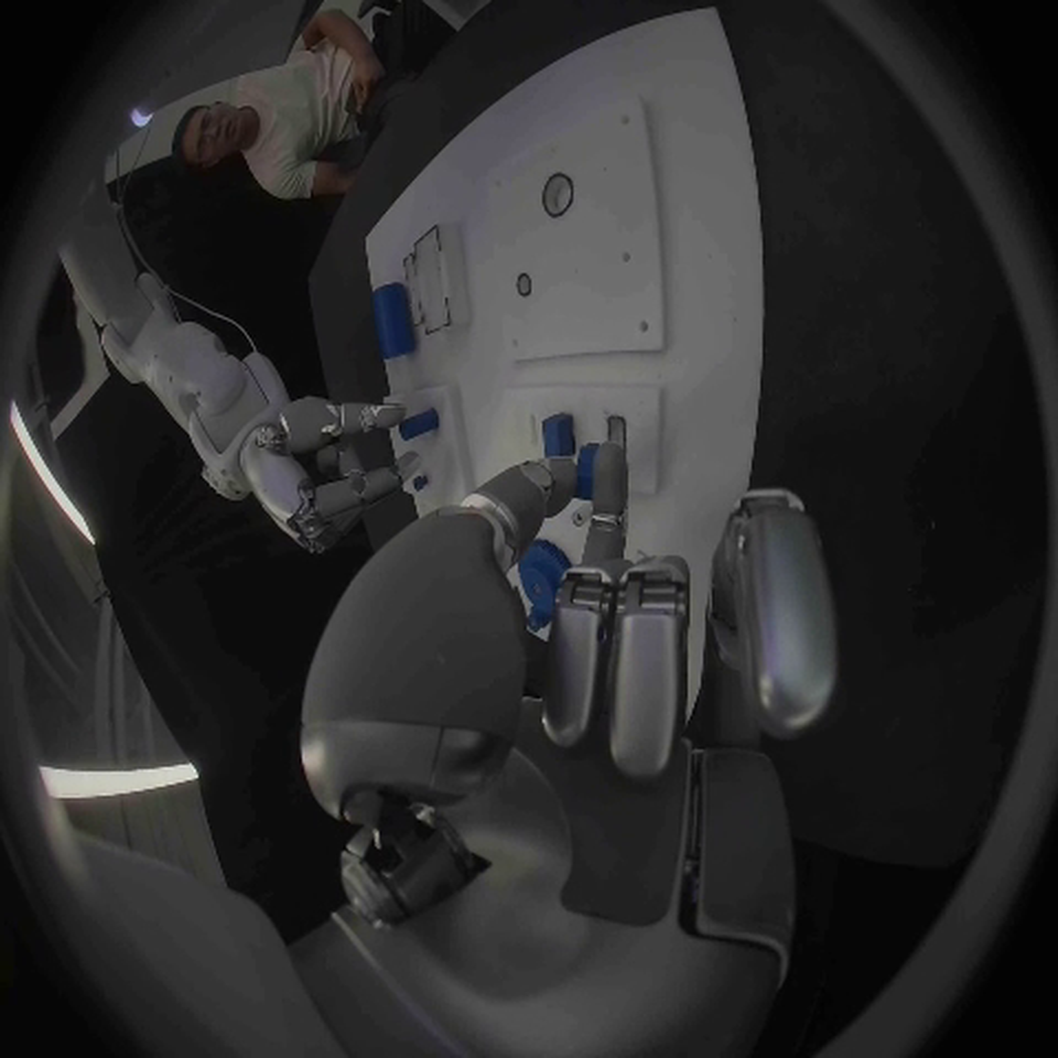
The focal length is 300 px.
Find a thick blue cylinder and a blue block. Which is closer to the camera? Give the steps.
Thick blue cylinder: at (395, 329), depth ≈ 24.5 cm
Blue block: at (560, 439), depth ≈ 17.5 cm
Comparison: 17.5 < 24.5
Closer: blue block
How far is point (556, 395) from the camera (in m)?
0.181
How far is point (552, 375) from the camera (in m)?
0.186
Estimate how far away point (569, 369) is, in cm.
17.6
